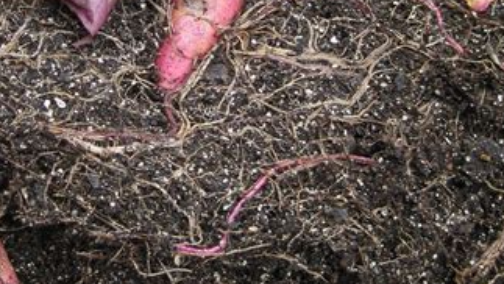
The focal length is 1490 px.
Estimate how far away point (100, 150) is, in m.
0.47
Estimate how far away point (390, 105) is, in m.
0.49
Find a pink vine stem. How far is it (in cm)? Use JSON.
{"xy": [258, 188], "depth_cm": 46.8}
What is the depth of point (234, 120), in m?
0.48
